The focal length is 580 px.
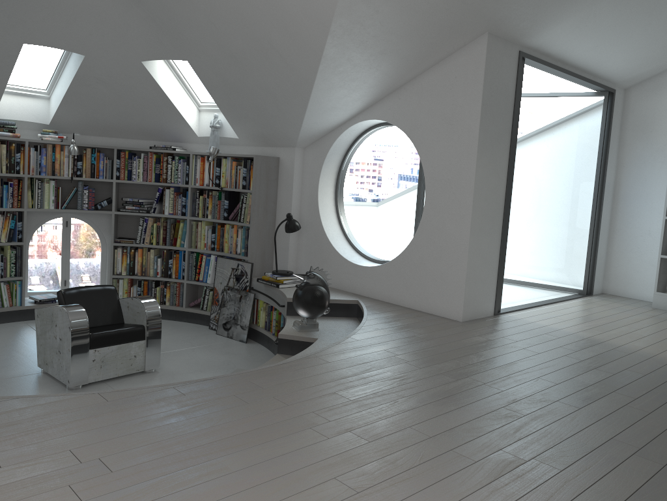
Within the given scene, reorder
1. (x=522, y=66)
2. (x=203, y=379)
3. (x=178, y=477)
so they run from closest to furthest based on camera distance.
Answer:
(x=178, y=477) → (x=203, y=379) → (x=522, y=66)

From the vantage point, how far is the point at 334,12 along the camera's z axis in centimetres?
405

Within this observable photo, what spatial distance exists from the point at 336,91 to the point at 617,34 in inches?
105

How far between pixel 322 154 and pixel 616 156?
3566 mm

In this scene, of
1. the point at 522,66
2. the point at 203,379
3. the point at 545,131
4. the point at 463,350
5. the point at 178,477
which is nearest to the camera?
the point at 178,477

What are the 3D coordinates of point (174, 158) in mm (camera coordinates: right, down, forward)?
(-1925, -908, 7008)

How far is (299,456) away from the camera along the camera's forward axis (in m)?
2.38

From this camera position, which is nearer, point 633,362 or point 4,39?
point 633,362

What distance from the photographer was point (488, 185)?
16.6 feet

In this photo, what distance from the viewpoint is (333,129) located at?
6.13m

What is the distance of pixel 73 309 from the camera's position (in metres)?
4.71

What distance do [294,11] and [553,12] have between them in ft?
7.02

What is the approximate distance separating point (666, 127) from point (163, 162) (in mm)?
5828

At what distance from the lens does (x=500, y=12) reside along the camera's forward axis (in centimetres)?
453

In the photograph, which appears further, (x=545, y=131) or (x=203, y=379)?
(x=545, y=131)

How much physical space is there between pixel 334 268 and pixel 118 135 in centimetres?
323

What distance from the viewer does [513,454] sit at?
2541 millimetres

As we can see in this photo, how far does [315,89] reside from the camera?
16.8 feet

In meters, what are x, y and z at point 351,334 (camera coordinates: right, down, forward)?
(0.13, 0.76, 4.33)

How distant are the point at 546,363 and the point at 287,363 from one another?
1782 millimetres

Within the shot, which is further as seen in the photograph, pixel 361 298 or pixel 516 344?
pixel 361 298

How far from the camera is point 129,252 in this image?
7.02 metres

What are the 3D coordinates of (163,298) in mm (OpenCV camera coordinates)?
(-2088, 802, 7105)
